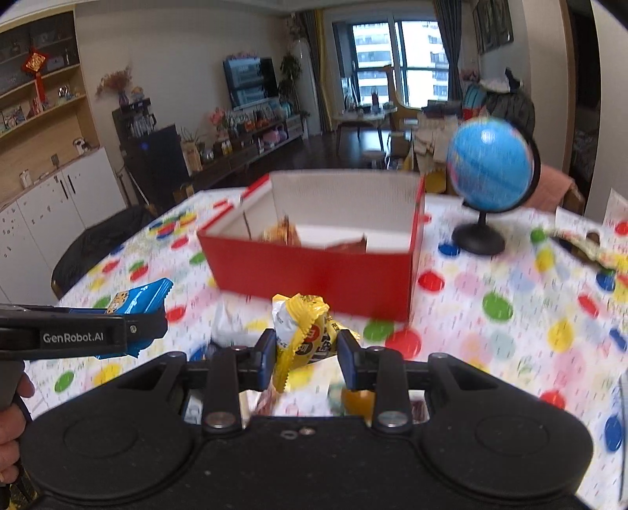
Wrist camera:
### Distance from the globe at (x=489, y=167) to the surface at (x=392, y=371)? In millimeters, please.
Approx. 351 mm.

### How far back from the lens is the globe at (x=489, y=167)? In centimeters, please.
Approx. 31 cm.

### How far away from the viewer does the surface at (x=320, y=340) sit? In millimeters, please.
Approx. 134 mm.

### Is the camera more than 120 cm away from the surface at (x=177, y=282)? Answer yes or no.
No.

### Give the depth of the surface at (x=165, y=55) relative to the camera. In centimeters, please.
Approx. 218 cm.

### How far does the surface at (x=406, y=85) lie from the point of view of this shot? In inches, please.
Approx. 157 in.

